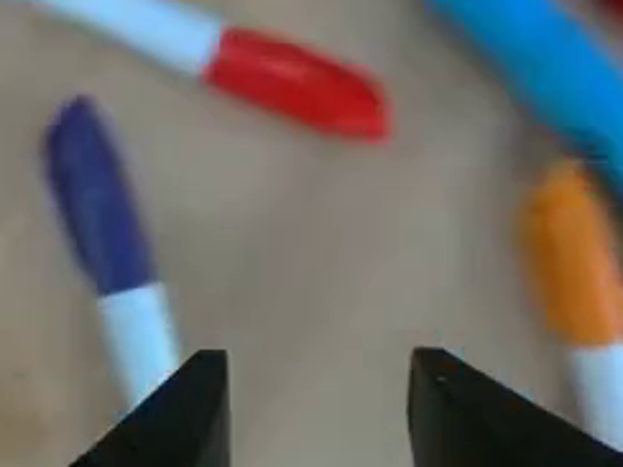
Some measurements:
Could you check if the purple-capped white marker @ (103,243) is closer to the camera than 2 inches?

Nope

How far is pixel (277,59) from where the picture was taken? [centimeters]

Depth: 16.1 centimeters.

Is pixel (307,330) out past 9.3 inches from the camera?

Nope

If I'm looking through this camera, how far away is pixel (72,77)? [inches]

6.4 inches.

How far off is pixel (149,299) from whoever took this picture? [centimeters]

15.8 centimeters from the camera.

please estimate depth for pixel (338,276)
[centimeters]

Somewhere near 17.0 centimeters.

